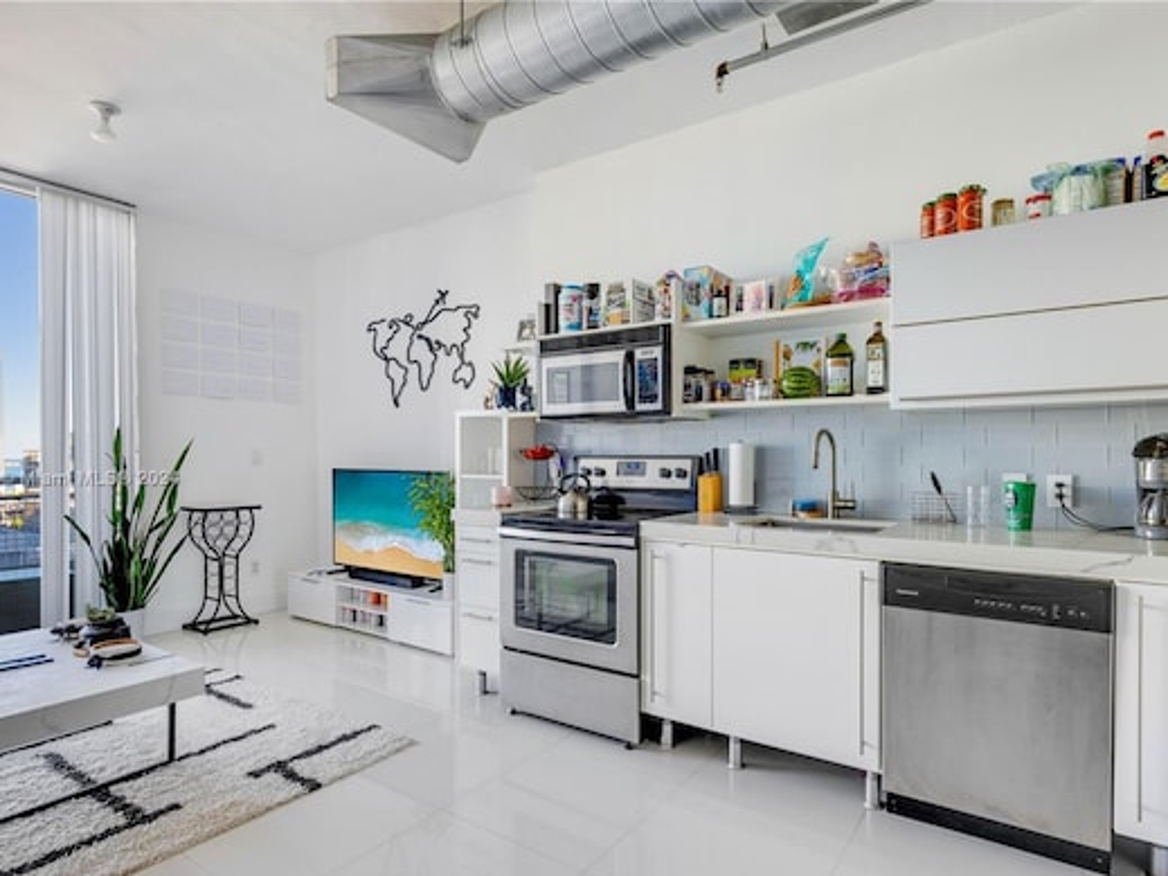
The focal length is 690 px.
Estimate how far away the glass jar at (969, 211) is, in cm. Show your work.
Edges: (971, 184), (969, 231)
Real size ≈ 16.8 cm
Size in the image = √((971 - 969)² + (231 - 184)²) = 47 px
Depth = focal length × real size / size in the image = 690 × 16.8 / 47 = 246.6 cm
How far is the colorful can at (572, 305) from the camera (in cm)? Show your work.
Edges: (571, 283), (571, 332)
Real size ≈ 24.8 cm
Size in the image = 332 - 283 = 49 px
Depth = focal length × real size / size in the image = 690 × 24.8 / 49 = 349.2 cm
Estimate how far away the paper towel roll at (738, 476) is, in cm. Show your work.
Edges: (740, 441), (739, 510)
Real size ≈ 31.4 cm
Size in the image = √((740 - 739)² + (510 - 441)²) = 69 px
Depth = focal length × real size / size in the image = 690 × 31.4 / 69 = 314.0 cm
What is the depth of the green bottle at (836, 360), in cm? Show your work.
Edges: (839, 333), (839, 396)
Real size ≈ 26.0 cm
Size in the image = 396 - 333 = 63 px
Depth = focal length × real size / size in the image = 690 × 26.0 / 63 = 284.8 cm
